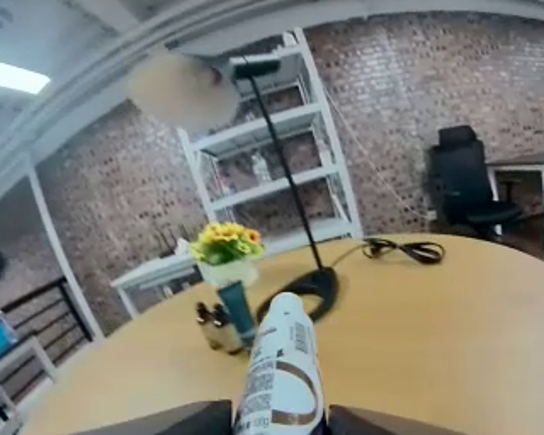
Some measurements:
### distance from camera to the spot at pixel 75,153, in m? Leave out the unit.
2.61

### Between the spot at pixel 75,153 and the spot at pixel 175,163, how far is it, in m? Leave out the unit.
1.33

### Give me the depth of the spot at pixel 378,129. Give it in m. Leave out the unit.
2.31

